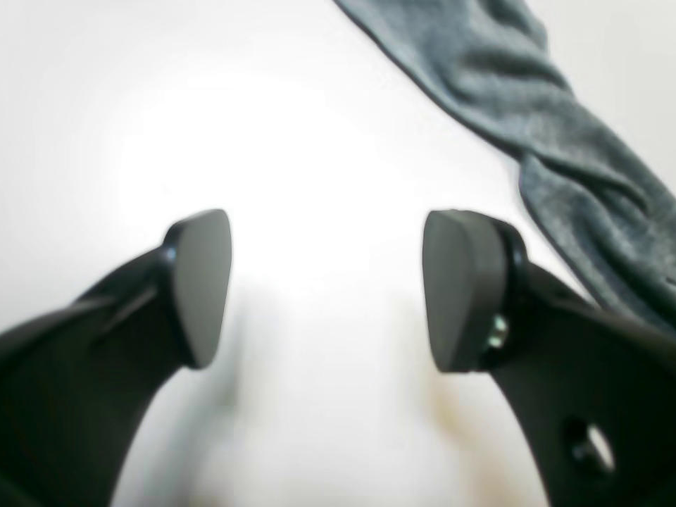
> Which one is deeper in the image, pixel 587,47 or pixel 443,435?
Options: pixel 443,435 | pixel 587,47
pixel 587,47
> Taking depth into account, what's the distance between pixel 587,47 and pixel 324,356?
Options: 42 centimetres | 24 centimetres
24 centimetres
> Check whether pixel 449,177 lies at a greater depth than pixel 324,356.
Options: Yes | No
Yes
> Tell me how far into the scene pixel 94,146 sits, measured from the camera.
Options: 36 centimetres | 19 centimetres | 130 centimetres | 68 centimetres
19 centimetres
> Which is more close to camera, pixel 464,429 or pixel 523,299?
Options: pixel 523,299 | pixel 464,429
pixel 523,299
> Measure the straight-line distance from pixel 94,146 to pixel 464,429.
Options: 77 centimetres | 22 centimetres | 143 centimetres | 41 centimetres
22 centimetres
